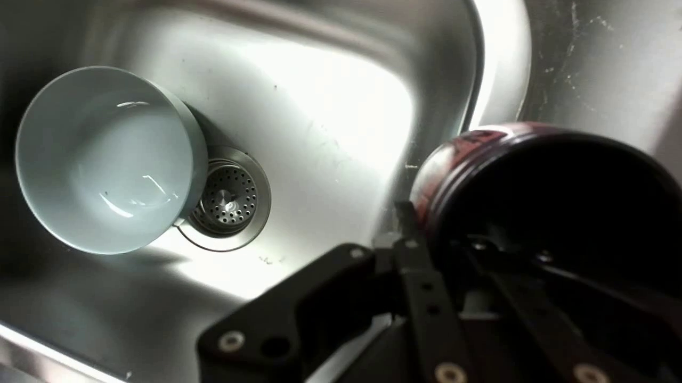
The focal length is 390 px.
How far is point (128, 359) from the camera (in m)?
0.32
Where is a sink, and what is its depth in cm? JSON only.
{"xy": [315, 176], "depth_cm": 41.3}
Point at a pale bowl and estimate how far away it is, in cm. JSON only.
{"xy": [107, 159], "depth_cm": 43.4}
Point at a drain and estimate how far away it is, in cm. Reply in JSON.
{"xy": [229, 199], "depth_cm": 43.0}
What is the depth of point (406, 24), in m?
0.36
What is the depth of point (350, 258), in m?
0.12
